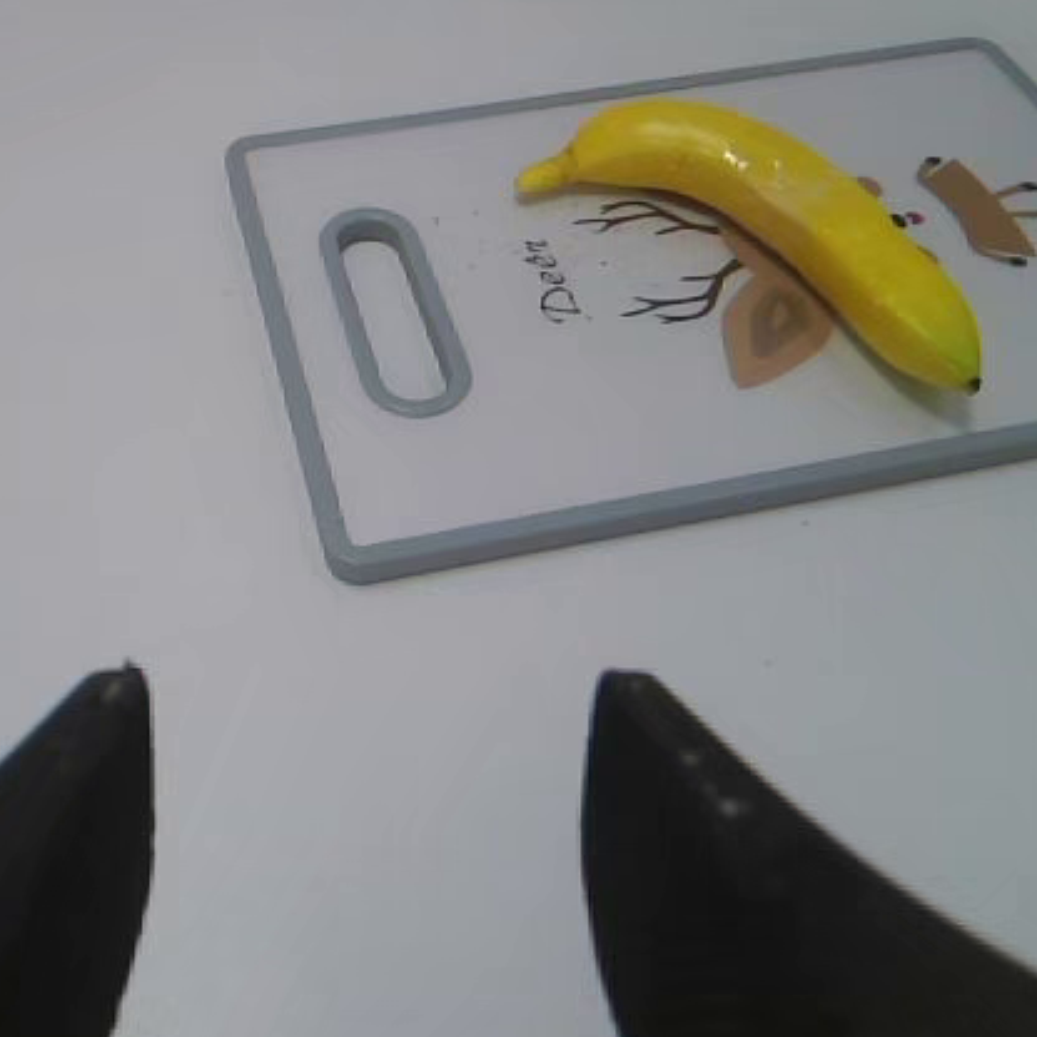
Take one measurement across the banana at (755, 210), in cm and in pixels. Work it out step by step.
Physical span ≈ 16.1 cm
Endpoints: (580, 129), (971, 311)
Apparent span = √((971 − 580)² + (311 − 129)²) = 431 px
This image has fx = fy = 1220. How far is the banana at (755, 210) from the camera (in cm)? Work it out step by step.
Depth = focal length × physical span / apparent span = 1220 × 16.1 / 431 = 45.6 cm
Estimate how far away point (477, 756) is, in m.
0.358
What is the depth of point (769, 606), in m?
0.390
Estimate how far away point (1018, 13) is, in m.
0.593
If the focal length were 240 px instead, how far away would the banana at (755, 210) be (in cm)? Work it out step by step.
Depth = focal length × physical span / apparent span = 240 × 16.1 / 431 = 9.0 cm
